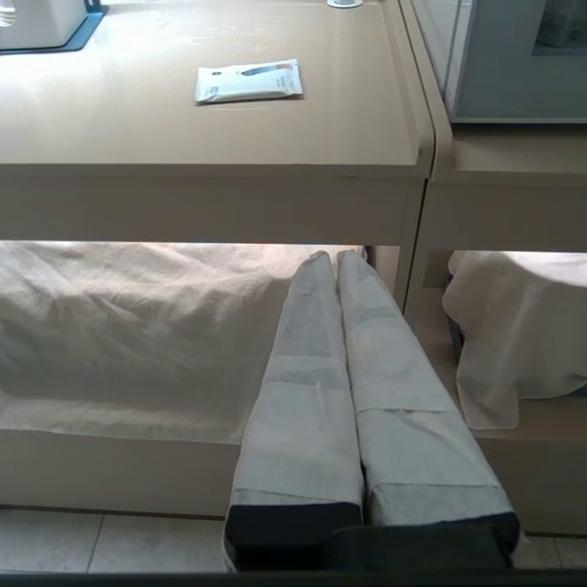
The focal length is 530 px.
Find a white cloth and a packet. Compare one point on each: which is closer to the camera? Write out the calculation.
White cloth: at (572, 319), depth ≈ 76.0 cm
Packet: at (258, 80), depth ≈ 61.7 cm
Comparison: 61.7 < 76.0
Answer: packet
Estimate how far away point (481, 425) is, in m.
0.84
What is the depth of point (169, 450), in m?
0.90
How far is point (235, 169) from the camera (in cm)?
50.1
